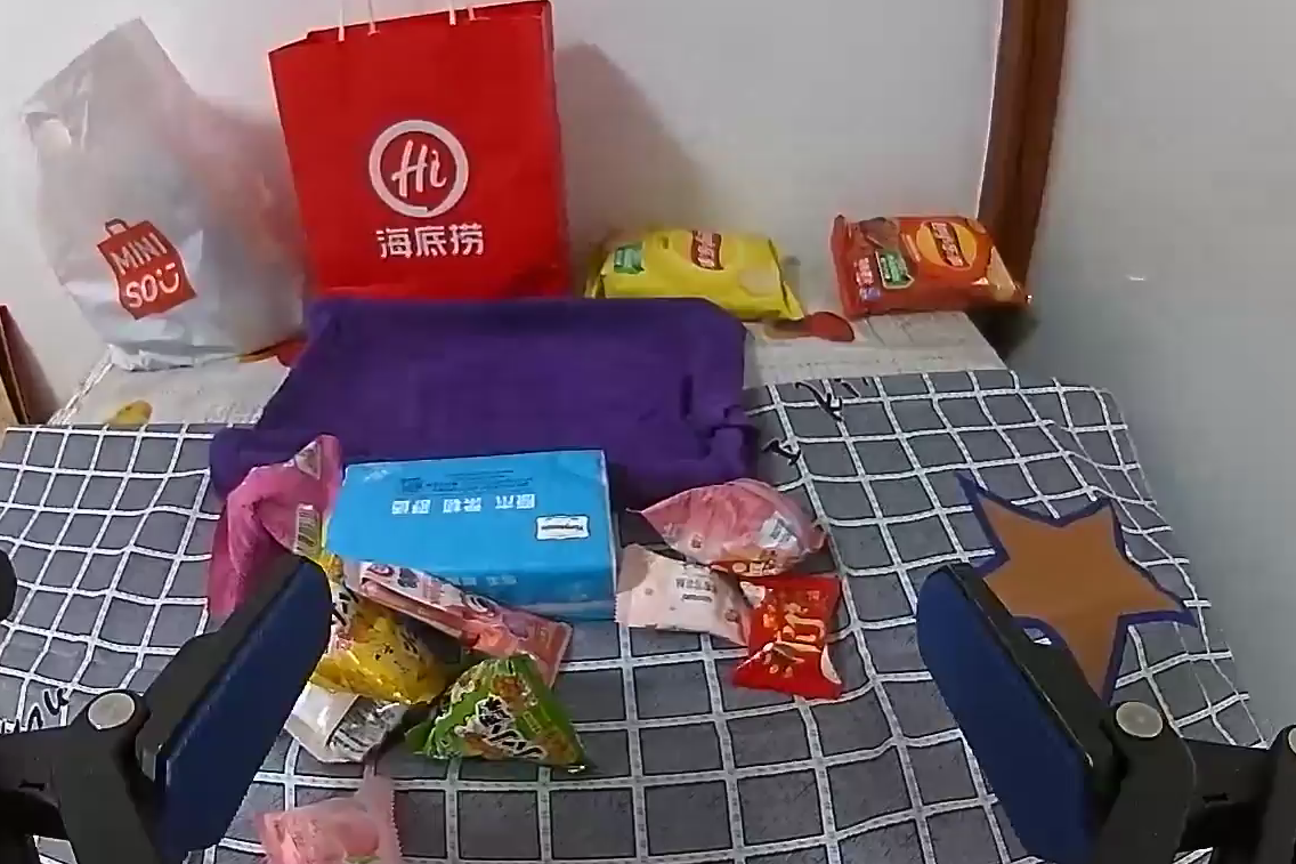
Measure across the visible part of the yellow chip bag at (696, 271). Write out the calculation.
Actual size ≈ 16.5 cm
Edge pixels: (602, 262), (785, 280)
Apparent size = sqrt((785 - 602)^2 + (280 - 262)^2) = 184 px
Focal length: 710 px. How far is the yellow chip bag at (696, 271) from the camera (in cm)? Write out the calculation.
Depth = focal length * actual size / apparent size = 710 * 16.5 / 184 = 63.7 cm
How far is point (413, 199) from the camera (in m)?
0.55
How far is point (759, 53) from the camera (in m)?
0.61
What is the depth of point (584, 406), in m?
0.52
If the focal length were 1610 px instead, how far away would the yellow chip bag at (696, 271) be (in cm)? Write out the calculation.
Depth = focal length * actual size / apparent size = 1610 * 16.5 / 184 = 144.4 cm
